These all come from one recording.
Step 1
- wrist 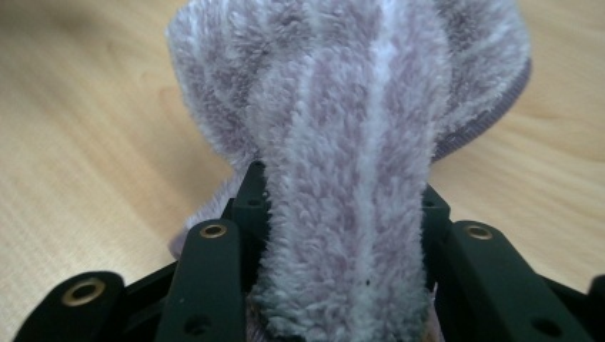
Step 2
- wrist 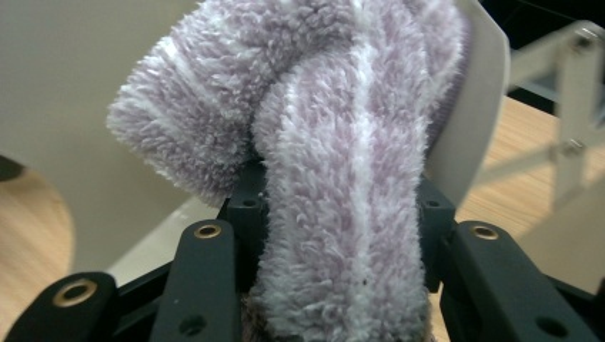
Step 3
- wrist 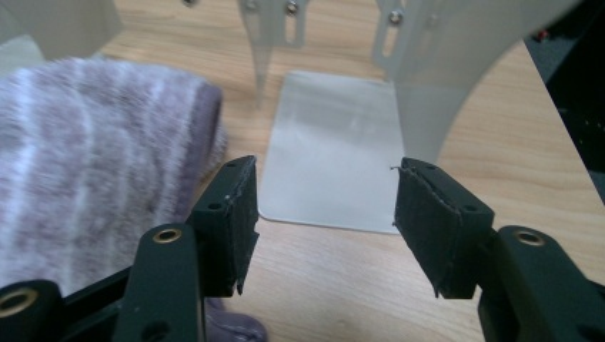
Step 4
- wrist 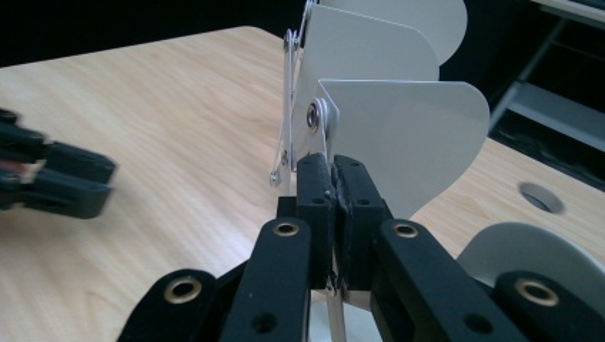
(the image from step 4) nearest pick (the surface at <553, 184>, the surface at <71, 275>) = surface at <71, 275>
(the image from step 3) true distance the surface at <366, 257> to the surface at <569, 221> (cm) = 12.1
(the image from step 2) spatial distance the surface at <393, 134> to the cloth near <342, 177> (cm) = 1.6
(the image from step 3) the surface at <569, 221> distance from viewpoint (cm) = 17.2
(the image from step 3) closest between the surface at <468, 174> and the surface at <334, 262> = surface at <334, 262>
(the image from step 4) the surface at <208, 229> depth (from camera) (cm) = 24.0
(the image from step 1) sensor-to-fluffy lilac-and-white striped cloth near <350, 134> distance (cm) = 6.9
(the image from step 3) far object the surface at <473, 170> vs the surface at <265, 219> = surface at <473, 170>
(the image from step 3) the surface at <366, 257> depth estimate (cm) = 15.2
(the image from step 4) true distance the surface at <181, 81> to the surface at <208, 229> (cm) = 24.0
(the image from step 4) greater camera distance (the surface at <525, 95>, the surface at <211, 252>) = surface at <525, 95>
